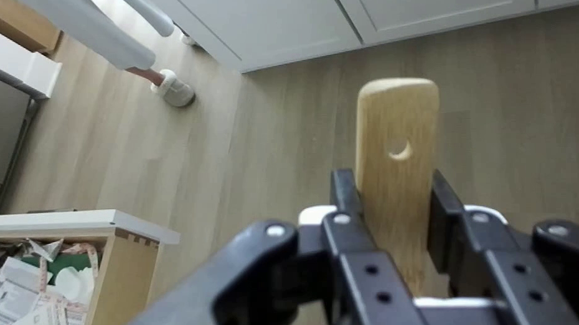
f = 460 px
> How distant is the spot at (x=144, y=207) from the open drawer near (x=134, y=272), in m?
1.185 metres
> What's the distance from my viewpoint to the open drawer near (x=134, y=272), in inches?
29.4 inches
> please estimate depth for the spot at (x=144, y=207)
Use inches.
74.1 inches
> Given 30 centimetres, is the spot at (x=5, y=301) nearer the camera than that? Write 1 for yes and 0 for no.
0
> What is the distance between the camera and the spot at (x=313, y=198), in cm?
155.6 centimetres
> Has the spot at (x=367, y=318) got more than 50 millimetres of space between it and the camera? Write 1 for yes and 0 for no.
1
